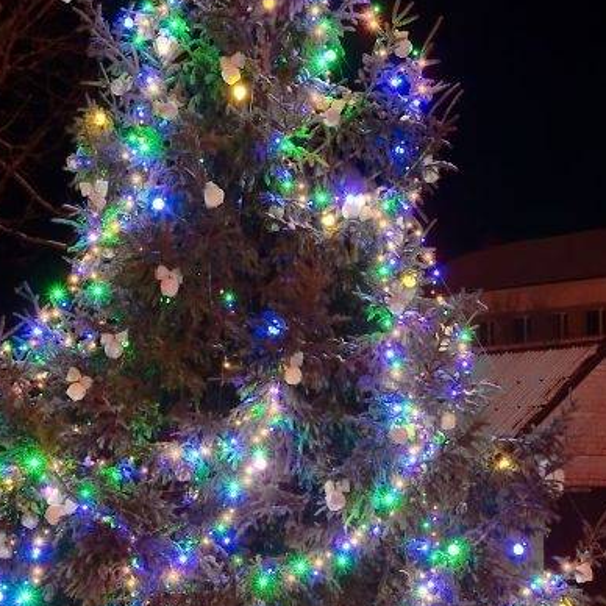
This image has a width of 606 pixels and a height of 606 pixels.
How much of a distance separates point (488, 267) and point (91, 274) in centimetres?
5392

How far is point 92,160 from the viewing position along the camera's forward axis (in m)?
9.34

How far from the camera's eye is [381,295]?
9.26 m

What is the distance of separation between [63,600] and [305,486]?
1528 millimetres

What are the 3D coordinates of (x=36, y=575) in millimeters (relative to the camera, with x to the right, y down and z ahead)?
(-1483, 1522, 8797)

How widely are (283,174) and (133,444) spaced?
1.83m

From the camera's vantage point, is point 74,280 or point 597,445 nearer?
point 74,280

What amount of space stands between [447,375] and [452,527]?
90 cm

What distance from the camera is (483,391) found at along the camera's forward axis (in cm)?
960

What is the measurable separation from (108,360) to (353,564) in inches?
73.1

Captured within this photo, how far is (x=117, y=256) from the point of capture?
9.02 m

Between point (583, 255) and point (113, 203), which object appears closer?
point (113, 203)

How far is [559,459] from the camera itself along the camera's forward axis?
9461 millimetres

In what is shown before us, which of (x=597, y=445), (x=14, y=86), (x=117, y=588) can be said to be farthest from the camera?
(x=597, y=445)

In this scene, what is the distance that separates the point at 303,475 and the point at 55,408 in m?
1.48

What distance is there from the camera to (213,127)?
923 cm

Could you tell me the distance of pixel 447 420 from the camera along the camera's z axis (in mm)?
9072

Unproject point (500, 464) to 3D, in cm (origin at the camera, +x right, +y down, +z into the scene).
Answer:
(120, 99, 942)

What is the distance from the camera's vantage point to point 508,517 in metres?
9.30

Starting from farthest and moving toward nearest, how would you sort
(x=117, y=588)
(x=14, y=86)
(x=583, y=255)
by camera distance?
(x=583, y=255) > (x=14, y=86) > (x=117, y=588)

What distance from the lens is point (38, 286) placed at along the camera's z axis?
22.0 meters

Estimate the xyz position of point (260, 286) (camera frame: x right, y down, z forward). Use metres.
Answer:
(-0.25, -0.10, 9.22)

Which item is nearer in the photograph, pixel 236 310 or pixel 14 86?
pixel 236 310
